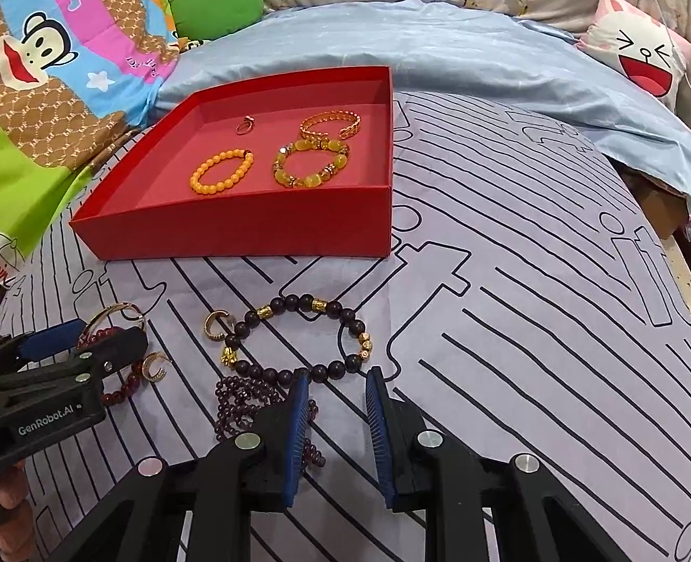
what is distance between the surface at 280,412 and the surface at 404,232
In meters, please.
The distance is about 0.140 m.
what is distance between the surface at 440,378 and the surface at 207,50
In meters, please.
The distance is about 0.905 m.
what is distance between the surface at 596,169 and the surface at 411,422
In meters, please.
The distance is about 0.323 m.
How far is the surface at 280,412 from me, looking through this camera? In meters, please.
The camera is 0.091 m from the surface at 280,412.
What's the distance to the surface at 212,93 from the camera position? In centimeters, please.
The camera is 32.1 cm from the surface at 212,93.
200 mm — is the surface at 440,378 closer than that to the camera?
Yes.
